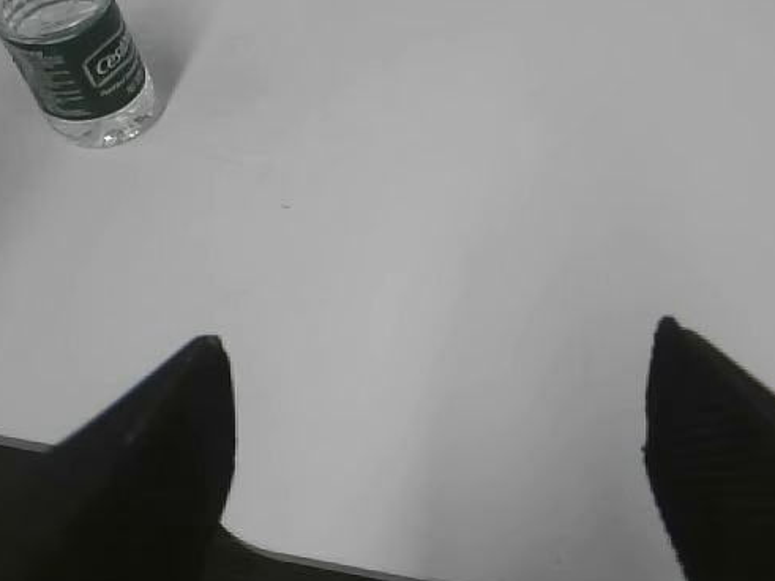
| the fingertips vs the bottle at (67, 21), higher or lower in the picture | Lower. |
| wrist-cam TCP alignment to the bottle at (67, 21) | Left: 6.7 in / up: 0.3 in. |
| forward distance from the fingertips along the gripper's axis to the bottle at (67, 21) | 10.8 in. |
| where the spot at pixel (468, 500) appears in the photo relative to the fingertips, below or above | Below. |
